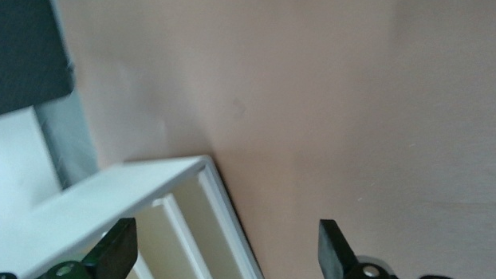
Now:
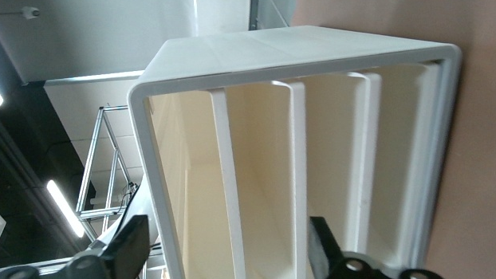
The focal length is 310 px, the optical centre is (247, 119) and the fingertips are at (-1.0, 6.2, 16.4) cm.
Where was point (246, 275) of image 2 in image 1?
out of view
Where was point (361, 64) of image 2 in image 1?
[158, 193]
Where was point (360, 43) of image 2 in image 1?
[153, 175]
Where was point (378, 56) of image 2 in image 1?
[166, 182]
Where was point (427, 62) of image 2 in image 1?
[198, 170]
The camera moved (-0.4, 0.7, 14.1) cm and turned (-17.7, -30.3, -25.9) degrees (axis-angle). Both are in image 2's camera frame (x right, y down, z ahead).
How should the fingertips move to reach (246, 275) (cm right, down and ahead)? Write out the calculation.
Same point in image 1: out of view, so can't triangulate
Estimated depth ≈ 36.5 cm
Right of the camera = (x - centre x) × depth / focal length = (246 - 247) × 36.5 / 310 = -0.1 cm
Down from the camera = (y - centre y) × depth / focal length = (275 - 119) × 36.5 / 310 = 18.4 cm
Offset = (right, down, depth) - fingertips = (-0.1, 18.4, 36.5) - (-1.0, 6.2, 16.4) = (0.9, 12.2, 20.1) cm
Is that point where the fingertips would close? no
